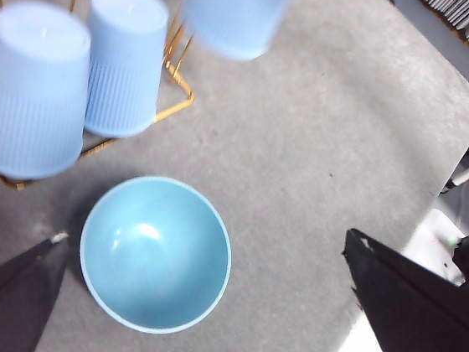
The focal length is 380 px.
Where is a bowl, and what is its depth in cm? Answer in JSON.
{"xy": [155, 247], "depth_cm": 34.0}
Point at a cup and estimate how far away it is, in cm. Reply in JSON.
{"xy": [27, 127], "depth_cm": 26.0}
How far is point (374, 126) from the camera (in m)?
0.591
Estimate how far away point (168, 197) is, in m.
0.338
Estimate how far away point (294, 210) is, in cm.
44.3
